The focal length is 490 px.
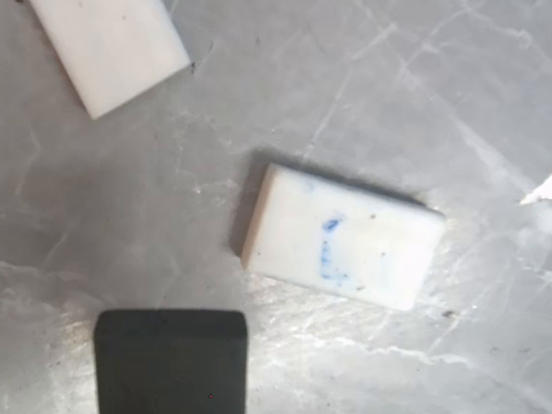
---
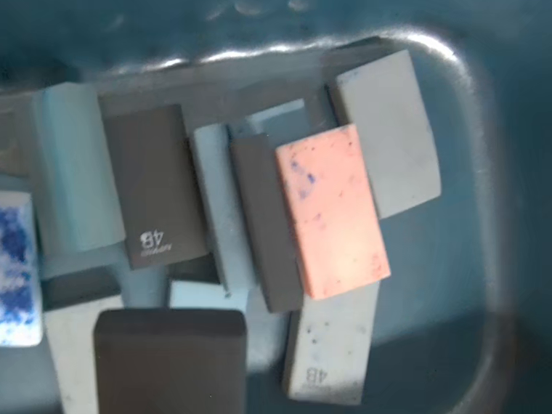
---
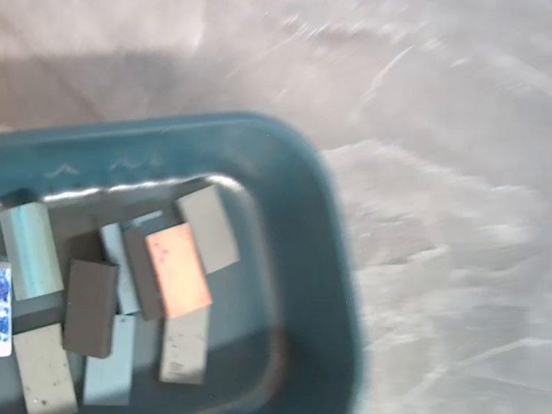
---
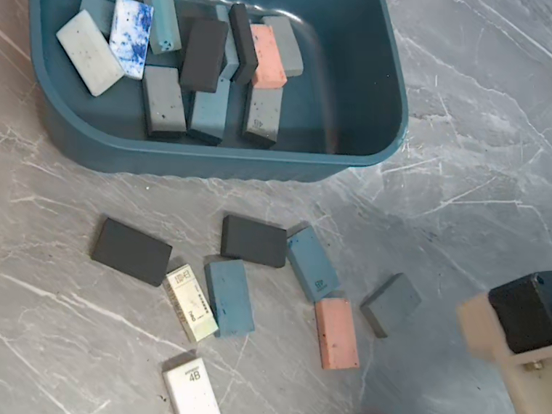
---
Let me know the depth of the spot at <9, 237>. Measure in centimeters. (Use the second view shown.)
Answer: I'd estimate 11.8 cm.
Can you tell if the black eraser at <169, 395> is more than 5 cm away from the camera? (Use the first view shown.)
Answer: Yes.
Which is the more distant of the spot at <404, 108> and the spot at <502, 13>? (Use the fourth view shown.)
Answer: the spot at <502, 13>
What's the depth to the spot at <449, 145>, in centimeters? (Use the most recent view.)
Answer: It's about 47.4 cm away.
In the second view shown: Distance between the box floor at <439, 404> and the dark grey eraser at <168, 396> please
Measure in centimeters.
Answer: They're about 13.4 cm apart.
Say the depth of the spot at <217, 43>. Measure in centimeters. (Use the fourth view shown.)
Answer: Close to 33.2 cm.
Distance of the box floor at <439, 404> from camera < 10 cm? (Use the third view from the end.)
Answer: No.
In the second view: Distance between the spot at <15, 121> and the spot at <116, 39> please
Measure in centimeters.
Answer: Looks like 3.9 cm.
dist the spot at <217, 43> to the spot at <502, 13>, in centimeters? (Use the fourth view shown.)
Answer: 37.7 cm
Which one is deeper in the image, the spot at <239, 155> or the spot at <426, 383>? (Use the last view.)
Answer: The farther one is the spot at <426, 383>.
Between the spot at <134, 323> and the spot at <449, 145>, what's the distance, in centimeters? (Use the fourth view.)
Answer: roughly 32.3 cm
